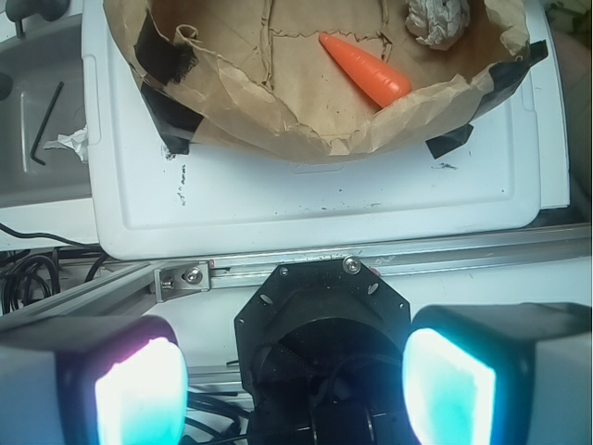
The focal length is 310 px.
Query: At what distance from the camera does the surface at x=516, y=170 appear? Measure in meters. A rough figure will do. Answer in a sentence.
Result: The z-distance from the camera to the surface at x=516, y=170 is 0.29 meters.
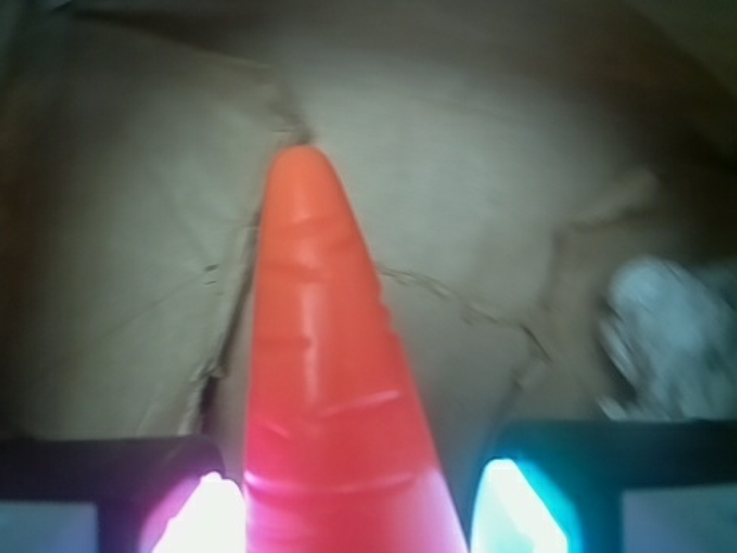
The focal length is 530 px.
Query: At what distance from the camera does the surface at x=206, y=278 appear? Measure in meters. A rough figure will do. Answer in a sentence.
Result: The z-distance from the camera to the surface at x=206, y=278 is 0.19 meters.
